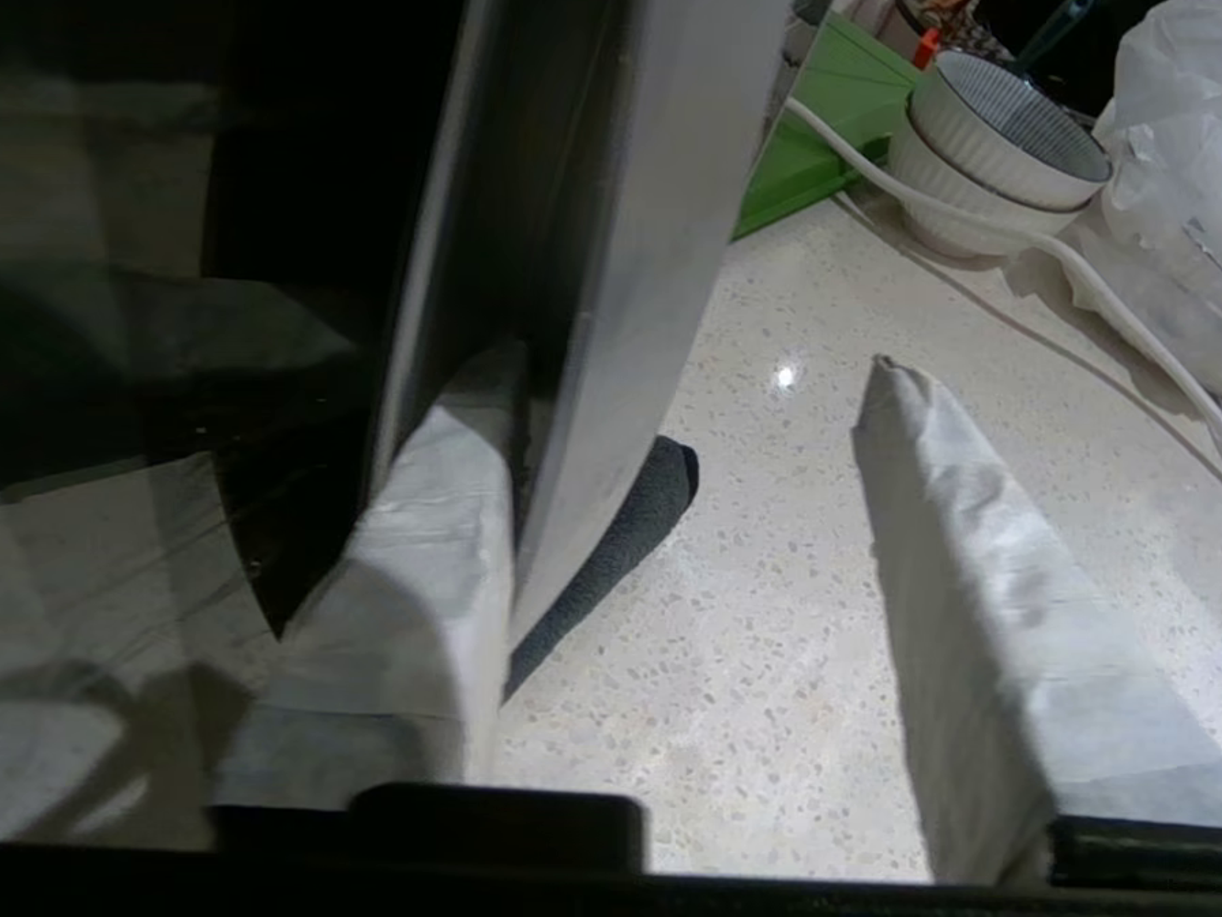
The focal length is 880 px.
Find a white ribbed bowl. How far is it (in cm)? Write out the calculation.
Pixel: (958, 97)
Endpoints: (925, 76), (1091, 195)
Size in the image = √((1091 − 925)² + (195 − 76)²) = 204 px
Physical size ≈ 10.3 cm
Distance from the camera = focal length × physical size / size in the image = 880 × 10.3 / 204 = 44.4 cm
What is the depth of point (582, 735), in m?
0.261
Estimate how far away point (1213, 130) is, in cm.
40.2
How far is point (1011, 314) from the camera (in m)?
0.479
